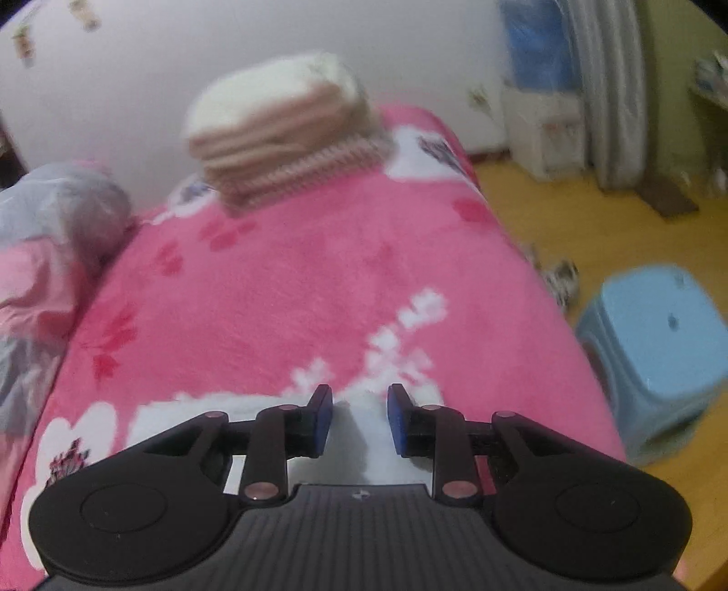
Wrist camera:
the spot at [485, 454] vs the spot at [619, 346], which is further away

The spot at [619, 346]

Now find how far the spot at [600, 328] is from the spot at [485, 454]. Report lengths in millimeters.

482 mm

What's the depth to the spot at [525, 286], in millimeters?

218 mm

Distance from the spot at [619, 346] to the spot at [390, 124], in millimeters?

479 mm

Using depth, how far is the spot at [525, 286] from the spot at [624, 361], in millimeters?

302 mm

